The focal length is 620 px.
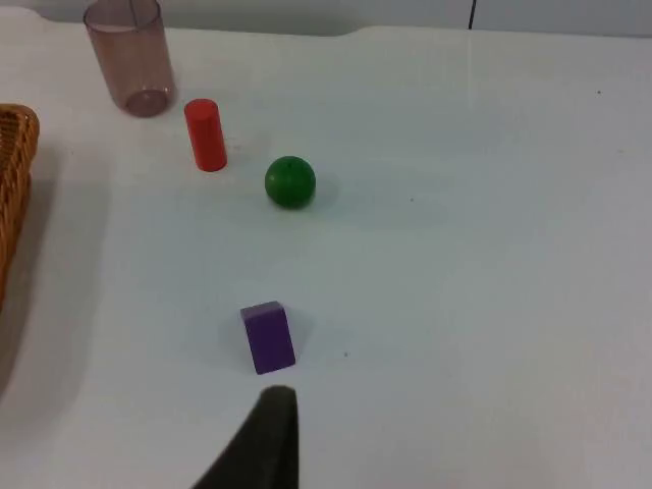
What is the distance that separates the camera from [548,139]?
0.595m

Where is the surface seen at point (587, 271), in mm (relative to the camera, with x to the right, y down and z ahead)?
(205, 7, 490)

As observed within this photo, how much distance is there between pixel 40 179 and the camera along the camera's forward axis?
0.564 meters

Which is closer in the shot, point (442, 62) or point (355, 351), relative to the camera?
point (355, 351)

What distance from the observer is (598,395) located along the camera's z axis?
421 mm

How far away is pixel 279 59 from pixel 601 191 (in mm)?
361

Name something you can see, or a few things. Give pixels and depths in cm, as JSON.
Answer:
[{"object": "purple triangular block", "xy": [270, 337], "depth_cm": 42.8}]

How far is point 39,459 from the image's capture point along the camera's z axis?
0.396 metres

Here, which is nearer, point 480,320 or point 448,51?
point 480,320

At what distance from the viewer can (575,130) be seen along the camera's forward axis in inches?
23.69

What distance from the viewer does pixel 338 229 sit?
521 millimetres

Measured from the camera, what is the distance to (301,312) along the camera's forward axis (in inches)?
18.37

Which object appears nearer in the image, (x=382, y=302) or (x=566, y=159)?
(x=382, y=302)

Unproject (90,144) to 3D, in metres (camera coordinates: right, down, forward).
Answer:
(-0.223, -0.113, 0.596)

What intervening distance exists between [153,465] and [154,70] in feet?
1.207

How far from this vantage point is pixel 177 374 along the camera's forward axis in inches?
17.10

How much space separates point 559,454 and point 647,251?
20.2cm

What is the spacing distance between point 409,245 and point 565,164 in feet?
0.590
